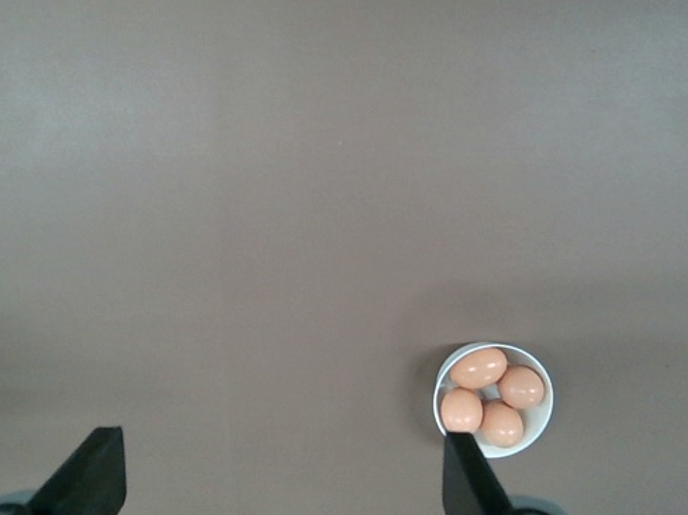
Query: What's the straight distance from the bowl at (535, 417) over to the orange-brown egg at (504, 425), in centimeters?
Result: 4.1 centimeters.
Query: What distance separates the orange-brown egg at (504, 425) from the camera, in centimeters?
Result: 53.5 centimeters.
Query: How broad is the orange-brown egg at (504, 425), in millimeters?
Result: 39 millimeters.
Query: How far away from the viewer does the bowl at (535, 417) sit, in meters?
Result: 0.552 meters.
